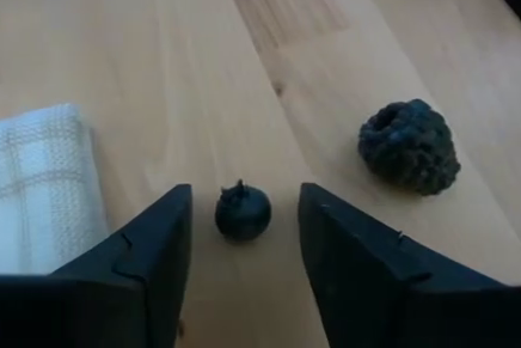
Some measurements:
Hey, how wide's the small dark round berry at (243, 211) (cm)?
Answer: 1.5 centimetres
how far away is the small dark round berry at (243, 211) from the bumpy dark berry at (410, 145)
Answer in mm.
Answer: 48 millimetres
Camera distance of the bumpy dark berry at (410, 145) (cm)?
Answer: 10.2 centimetres
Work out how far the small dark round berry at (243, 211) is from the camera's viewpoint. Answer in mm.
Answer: 103 millimetres
